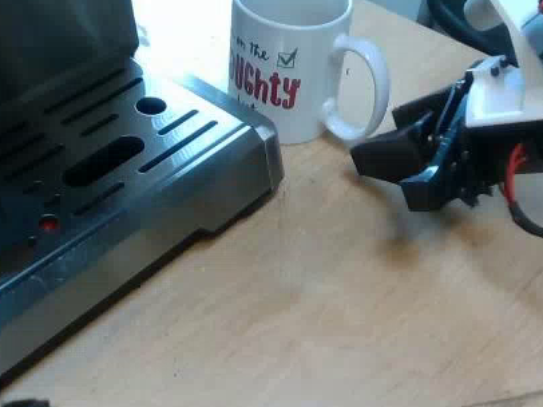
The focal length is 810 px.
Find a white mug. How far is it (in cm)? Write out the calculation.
Position in the image: (286, 56)
Edges: (230, 54), (381, 54)
Apparent size = 381 - 230 = 151 px
Physical size ≈ 10.2 cm
Distance = focal length × physical size / apparent size = 810 × 10.2 / 151 = 54.7 cm
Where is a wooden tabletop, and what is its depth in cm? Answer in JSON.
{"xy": [360, 358], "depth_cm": 45.1}
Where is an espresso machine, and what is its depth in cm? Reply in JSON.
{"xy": [52, 185], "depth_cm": 44.0}
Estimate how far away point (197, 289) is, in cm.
47.4
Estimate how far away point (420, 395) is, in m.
0.438
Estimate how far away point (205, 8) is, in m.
0.690
